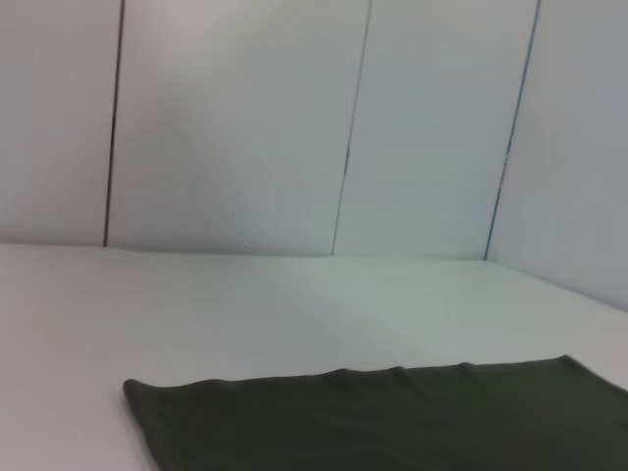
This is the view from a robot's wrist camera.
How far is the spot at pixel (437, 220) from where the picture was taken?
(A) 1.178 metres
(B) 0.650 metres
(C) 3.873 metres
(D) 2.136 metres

A

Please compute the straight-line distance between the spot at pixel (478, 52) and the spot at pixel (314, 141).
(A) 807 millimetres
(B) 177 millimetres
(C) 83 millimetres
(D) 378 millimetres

D

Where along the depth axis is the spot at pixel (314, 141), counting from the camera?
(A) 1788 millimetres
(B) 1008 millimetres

B

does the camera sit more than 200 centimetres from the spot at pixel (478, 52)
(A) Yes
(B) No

B

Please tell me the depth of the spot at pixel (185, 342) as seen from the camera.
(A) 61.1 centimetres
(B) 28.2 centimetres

A

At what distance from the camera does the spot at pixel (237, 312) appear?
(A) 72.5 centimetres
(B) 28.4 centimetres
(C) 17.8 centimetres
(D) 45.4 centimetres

A

